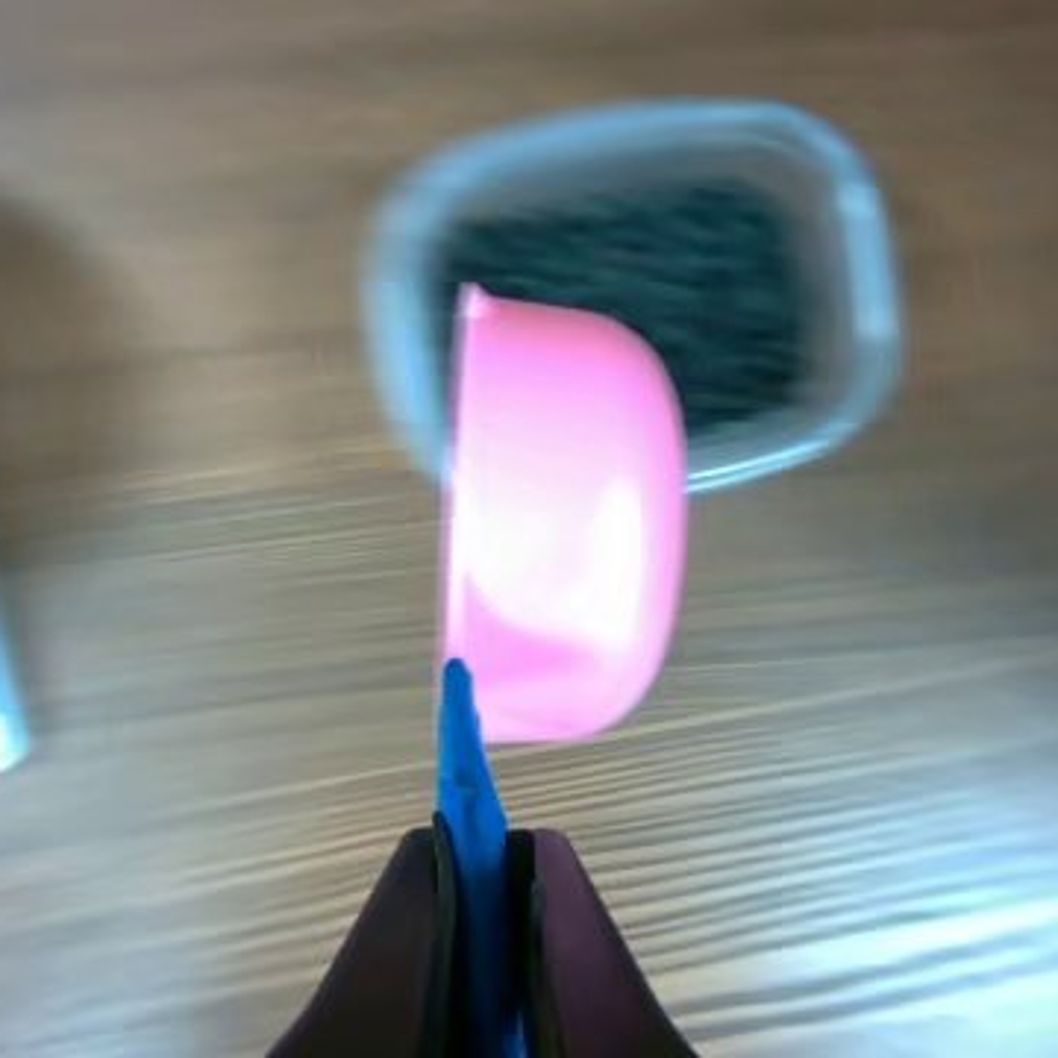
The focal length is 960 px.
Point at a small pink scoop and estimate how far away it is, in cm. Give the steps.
Pixel: (568, 471)
Edge pixels: (555, 739), (576, 313)
Size in pixels = √((576 − 555)² + (739 − 313)²) = 427 px
Actual size ≈ 6.2 cm
Depth = focal length × actual size / size in pixels = 960 × 6.2 / 427 = 13.9 cm
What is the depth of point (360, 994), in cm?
6.2
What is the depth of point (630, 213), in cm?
32.8
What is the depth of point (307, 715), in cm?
37.4
